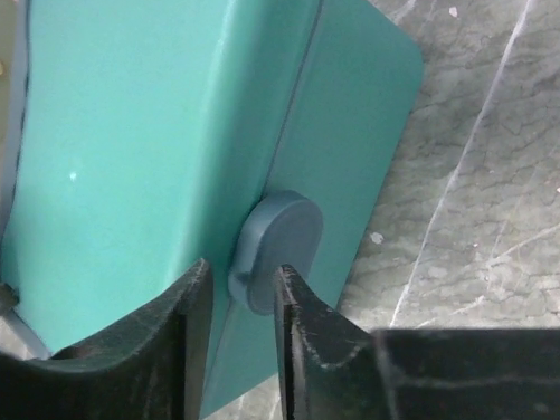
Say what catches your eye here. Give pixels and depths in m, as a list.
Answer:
- medicine kit [140, 122]: 0.153 m

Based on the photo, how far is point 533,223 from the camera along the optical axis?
0.222 metres

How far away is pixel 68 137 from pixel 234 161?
8.6 cm

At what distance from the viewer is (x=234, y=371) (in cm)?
18.7

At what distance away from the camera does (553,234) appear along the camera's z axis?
0.218m

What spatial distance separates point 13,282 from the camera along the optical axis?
0.220 meters

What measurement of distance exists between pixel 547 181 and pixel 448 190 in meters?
0.046

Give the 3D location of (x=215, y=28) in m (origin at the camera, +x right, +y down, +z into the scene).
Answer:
(-0.019, -0.054, 0.130)

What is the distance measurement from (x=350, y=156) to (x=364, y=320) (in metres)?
0.118

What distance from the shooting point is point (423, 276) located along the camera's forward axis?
0.836ft

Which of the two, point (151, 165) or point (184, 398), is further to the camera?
point (151, 165)

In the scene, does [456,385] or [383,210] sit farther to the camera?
[383,210]

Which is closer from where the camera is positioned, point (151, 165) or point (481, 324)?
point (151, 165)

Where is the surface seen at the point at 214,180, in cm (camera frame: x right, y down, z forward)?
(-2.1, -0.9, 14.0)

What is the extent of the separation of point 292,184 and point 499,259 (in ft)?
0.419

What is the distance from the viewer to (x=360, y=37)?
0.176m

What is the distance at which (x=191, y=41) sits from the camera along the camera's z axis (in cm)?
13.6

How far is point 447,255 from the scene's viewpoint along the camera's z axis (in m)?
0.247
